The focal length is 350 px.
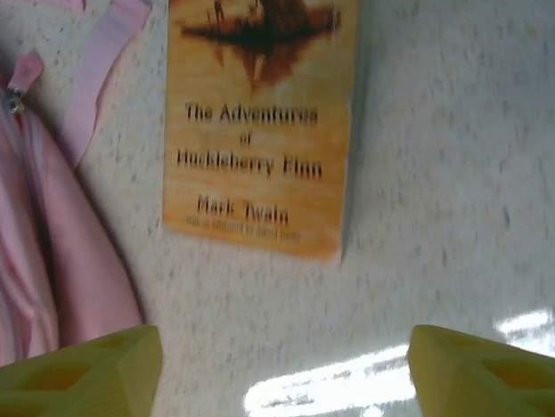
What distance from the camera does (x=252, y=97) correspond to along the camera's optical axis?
170mm

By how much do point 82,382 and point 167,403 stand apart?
0.212 m

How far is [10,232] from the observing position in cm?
19.9

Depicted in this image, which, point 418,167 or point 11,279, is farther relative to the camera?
point 11,279

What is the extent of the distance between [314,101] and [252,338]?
0.468ft

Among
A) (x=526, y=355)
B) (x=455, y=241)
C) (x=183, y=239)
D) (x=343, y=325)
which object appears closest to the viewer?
(x=526, y=355)

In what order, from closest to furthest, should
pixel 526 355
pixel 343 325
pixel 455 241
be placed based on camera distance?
1. pixel 526 355
2. pixel 455 241
3. pixel 343 325

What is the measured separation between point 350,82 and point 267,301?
12.8 cm

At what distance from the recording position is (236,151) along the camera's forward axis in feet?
0.578

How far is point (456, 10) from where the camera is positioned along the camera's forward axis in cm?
15.7

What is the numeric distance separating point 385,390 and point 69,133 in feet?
0.851

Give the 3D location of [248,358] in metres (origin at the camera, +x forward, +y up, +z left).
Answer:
(0.215, -0.093, 0.018)

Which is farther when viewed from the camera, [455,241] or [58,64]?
[58,64]

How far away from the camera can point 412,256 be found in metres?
0.175

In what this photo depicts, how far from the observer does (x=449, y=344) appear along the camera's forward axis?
75 mm

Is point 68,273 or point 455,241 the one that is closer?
point 455,241

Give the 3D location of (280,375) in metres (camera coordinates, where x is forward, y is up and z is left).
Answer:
(0.209, -0.101, -0.002)

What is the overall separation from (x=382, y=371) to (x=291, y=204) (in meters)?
0.106

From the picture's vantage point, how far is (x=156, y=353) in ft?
0.297

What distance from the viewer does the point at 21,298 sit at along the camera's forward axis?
0.639ft

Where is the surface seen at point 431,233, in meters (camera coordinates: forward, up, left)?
(0.171, -0.013, -0.076)

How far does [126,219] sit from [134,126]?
0.062m

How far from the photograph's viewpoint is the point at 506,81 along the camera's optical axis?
15.3cm
